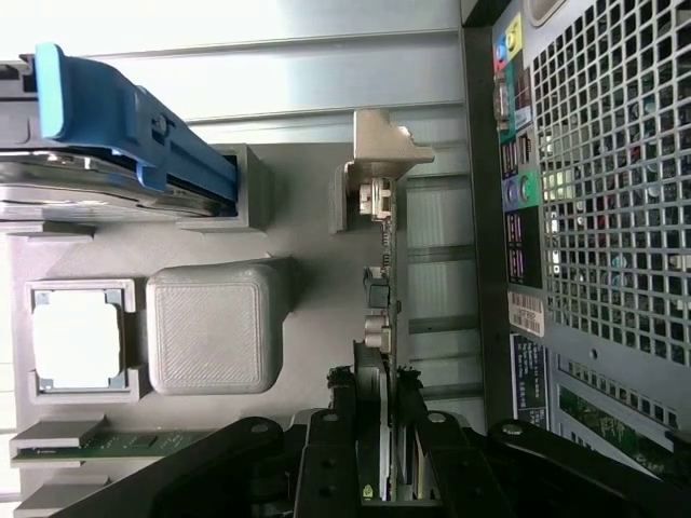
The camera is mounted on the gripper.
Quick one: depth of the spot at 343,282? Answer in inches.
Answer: 9.2
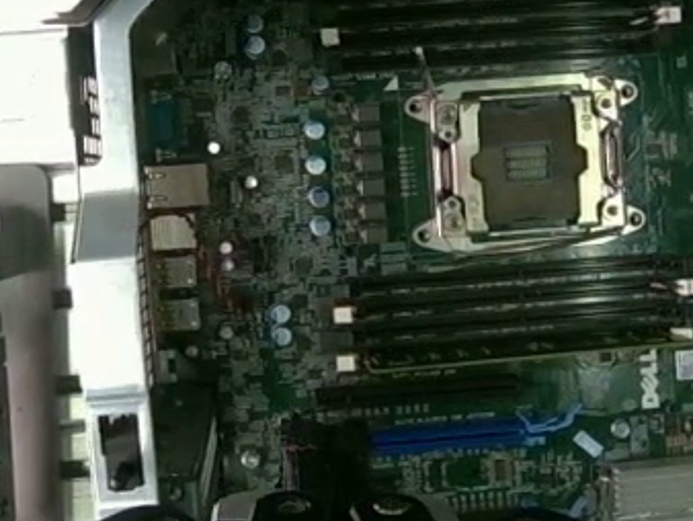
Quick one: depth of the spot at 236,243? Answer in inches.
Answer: 13.6
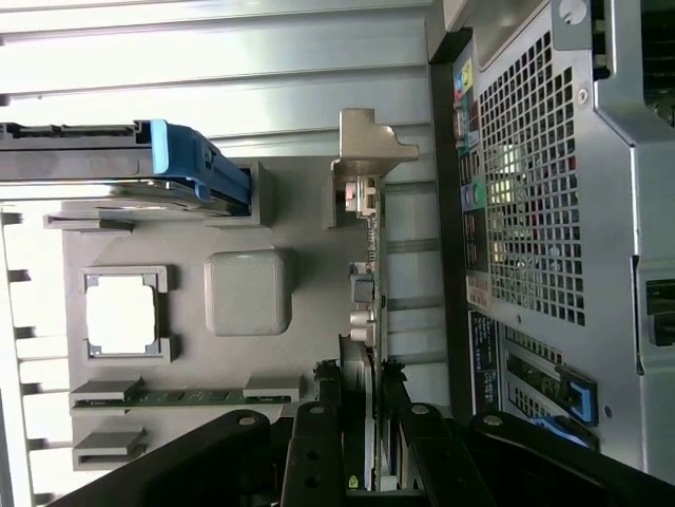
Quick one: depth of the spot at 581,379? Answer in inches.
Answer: 5.9
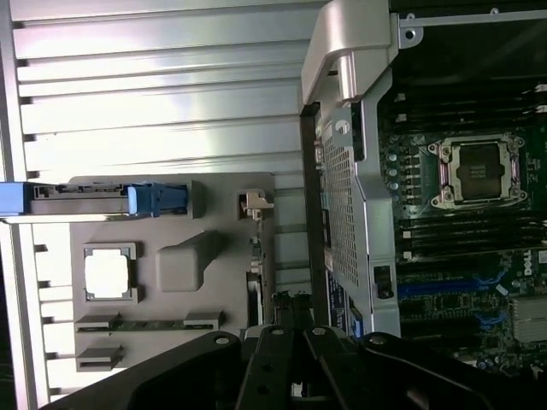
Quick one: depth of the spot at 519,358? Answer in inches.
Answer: 14.0
